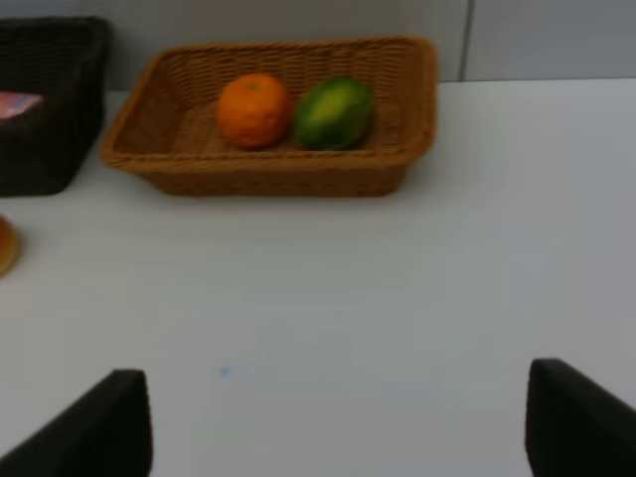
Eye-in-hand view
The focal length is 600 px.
camera-to-orange-tan basket at x=140, y=129 distance - 569 mm.
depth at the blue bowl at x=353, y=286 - Blue bowl not visible.
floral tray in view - False.
depth of point x=572, y=345 - 420 mm.
